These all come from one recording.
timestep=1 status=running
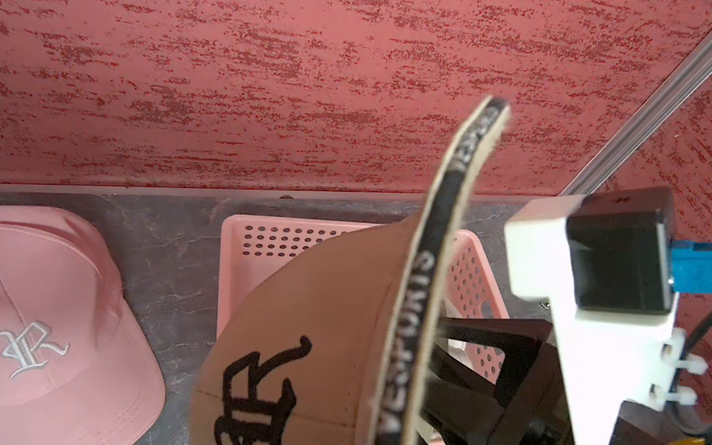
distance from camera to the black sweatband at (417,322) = 0.068 m
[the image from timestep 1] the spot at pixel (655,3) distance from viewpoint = 0.556 m
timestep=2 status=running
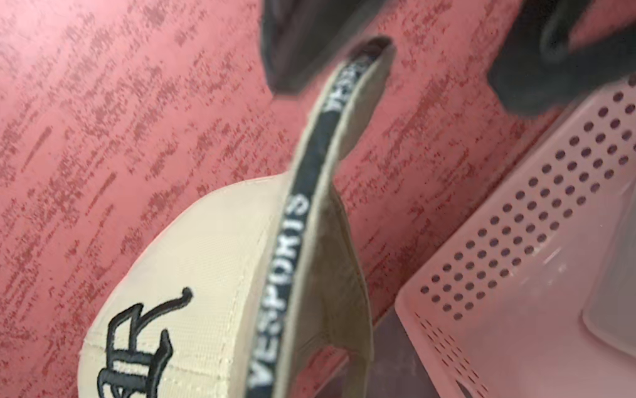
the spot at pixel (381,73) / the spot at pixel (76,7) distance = 0.443 m
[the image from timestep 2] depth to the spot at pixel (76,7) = 0.407 m
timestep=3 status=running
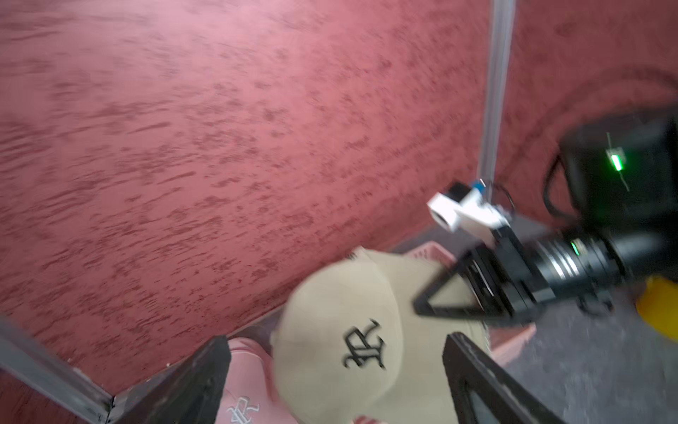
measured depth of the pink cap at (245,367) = 0.431 m
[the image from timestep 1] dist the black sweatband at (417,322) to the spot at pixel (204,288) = 0.469 m
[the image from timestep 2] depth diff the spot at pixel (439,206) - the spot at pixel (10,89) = 0.177 m
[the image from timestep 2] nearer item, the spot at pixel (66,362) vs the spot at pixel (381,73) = The spot at pixel (381,73)
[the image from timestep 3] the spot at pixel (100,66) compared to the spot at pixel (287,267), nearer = The spot at pixel (100,66)
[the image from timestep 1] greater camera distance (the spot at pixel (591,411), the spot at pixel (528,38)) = The spot at pixel (528,38)
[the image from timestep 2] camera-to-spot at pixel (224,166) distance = 0.501 m
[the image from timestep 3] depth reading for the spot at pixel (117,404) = 0.536 m
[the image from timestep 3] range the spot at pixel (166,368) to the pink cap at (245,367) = 0.309 m
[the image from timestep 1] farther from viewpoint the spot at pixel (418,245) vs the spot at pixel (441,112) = The spot at pixel (441,112)
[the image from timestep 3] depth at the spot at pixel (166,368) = 0.581 m
